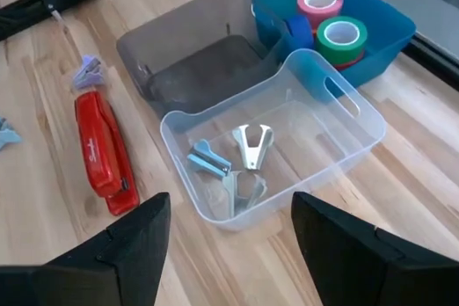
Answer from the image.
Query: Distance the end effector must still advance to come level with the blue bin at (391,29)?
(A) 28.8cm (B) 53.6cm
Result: (A) 28.8cm
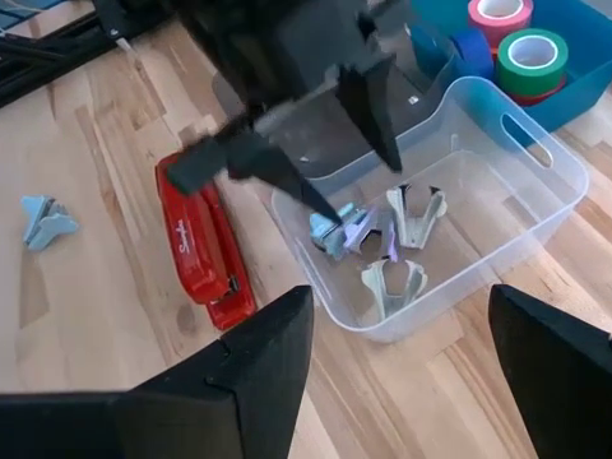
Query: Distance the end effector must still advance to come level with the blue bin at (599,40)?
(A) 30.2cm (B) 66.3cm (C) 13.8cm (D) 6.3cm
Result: (A) 30.2cm
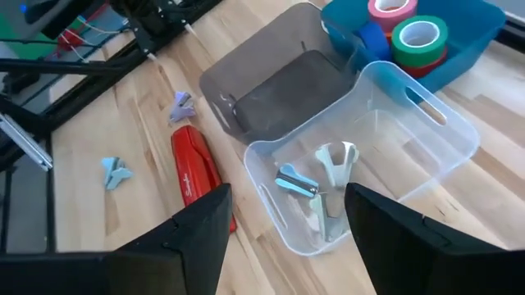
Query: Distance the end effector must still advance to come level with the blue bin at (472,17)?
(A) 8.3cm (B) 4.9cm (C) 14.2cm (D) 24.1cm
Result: (D) 24.1cm
